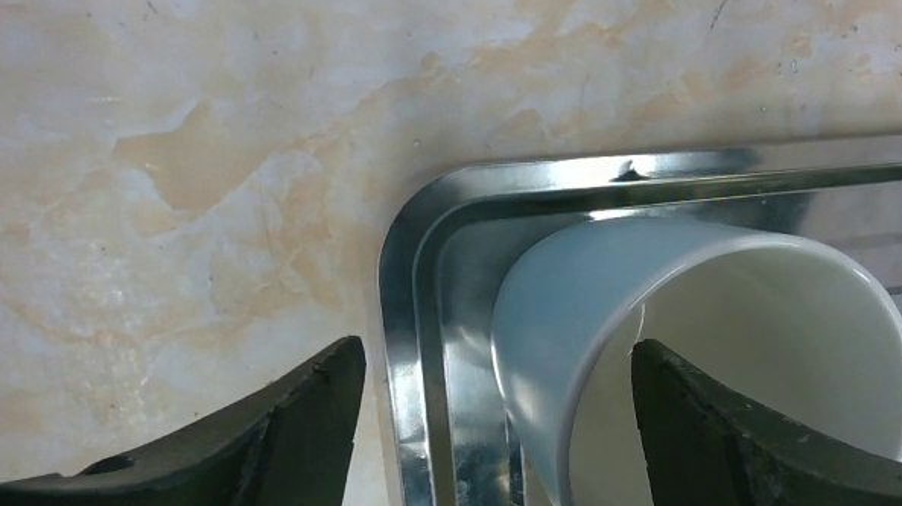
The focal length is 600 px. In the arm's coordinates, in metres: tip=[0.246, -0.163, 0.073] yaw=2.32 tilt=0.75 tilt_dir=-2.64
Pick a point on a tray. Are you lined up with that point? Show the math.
Tray: at (884, 198)
Where the gripper would land if lowered straight down: (498, 355)
Offset right in the image ≈ 0.172 m
Offset up in the image ≈ 0.038 m
Image right, in the arm's axes = (cos(yaw), sin(yaw)) = (cos(2.32), sin(2.32)) = (-0.681, 0.732)
Image up, in the arm's axes = (-sin(yaw), cos(yaw)) = (-0.732, -0.681)
Move = offset right × image right + offset up × image up = 0.172 × (-0.681, 0.732) + 0.038 × (-0.732, -0.681) = (-0.145, 0.100) m
Target = tip + move = (0.246, -0.163) + (-0.145, 0.100) = (0.101, -0.063) m
Length of the move = √((-0.145)² + 0.100²) = 0.176 m
Lined up (within 0.02 m)? 0.176 ≥ 0.02, so no
